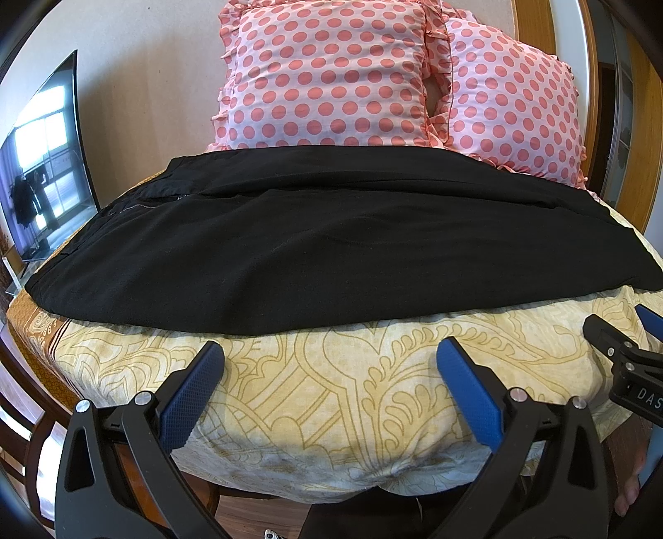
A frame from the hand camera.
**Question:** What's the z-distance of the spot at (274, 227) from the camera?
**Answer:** About 8.0 in.

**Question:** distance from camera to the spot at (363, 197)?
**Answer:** It's about 9.7 in away.

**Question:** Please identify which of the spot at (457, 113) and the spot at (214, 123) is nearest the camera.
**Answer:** Closer: the spot at (457, 113)

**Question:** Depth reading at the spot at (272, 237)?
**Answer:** The spot at (272, 237) sits about 7.4 in away.

